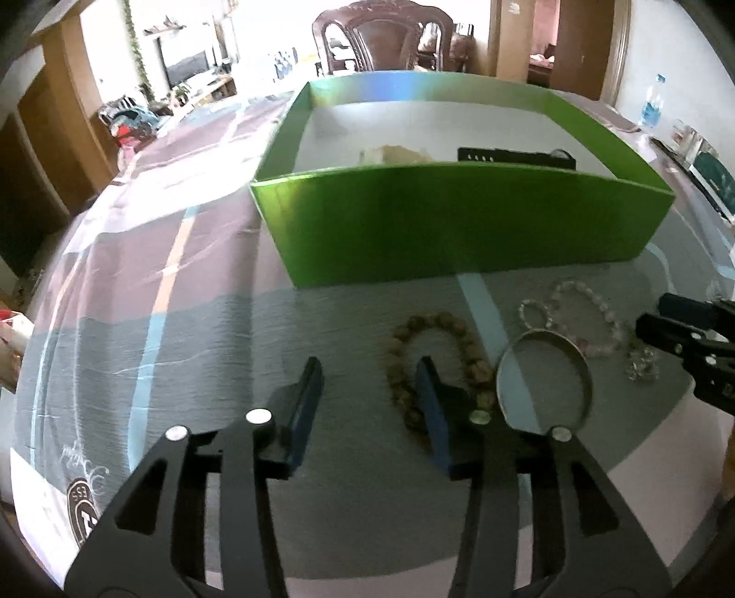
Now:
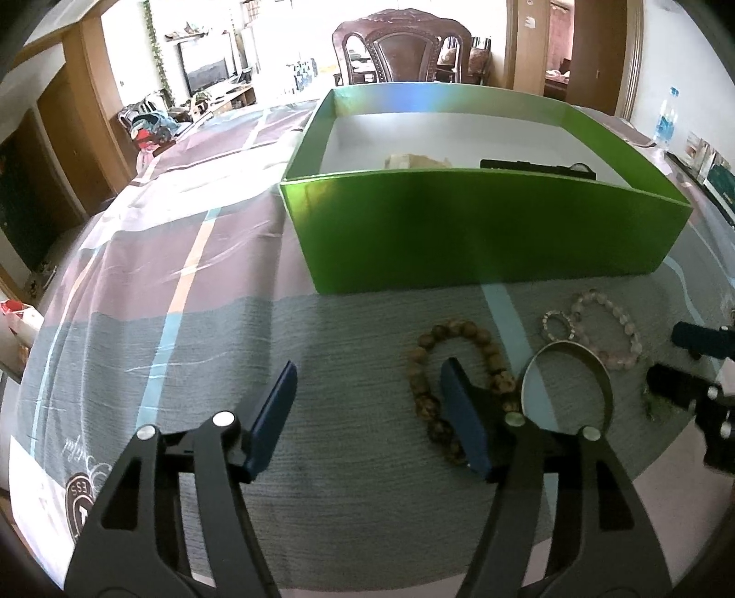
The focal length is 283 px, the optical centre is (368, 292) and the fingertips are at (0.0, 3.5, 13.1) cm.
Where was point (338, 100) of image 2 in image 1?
[314, 91]
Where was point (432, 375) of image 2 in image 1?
[408, 366]
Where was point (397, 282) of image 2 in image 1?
[372, 274]
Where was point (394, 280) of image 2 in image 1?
[369, 273]
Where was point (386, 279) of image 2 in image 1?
[360, 272]
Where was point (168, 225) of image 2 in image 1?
[149, 224]
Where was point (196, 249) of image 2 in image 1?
[177, 248]
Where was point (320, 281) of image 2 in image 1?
[296, 277]
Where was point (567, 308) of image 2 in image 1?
[545, 297]
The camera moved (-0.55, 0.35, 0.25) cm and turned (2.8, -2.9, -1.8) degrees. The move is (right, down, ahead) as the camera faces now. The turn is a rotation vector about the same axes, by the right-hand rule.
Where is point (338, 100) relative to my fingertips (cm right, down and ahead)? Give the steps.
Match in image 1: (314, 91)
Lens distortion: too large to triangulate
Estimated depth ≈ 23.6 cm
Right of the camera ≈ -2.9 cm
Down from the camera ≈ -19.3 cm
From the fingertips = (right, down, depth) - fingertips = (-2.9, -19.3, 23.6) - (0.0, 3.5, 13.1) = (-2.9, -22.8, 10.5) cm
Between the fingers? no
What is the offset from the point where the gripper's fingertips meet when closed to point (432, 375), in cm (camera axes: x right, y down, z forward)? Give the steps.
Match in image 1: (408, 366)
Lens distortion: too large to triangulate
Estimated depth ≈ 12.6 cm
Right of the camera ≈ 3.0 cm
Down from the camera ≈ 3.9 cm
From the fingertips = (right, down, depth) - fingertips = (3.0, 3.9, 12.6) - (0.0, 3.5, 13.1) = (3.0, 0.4, -0.5) cm
Between the fingers? maybe
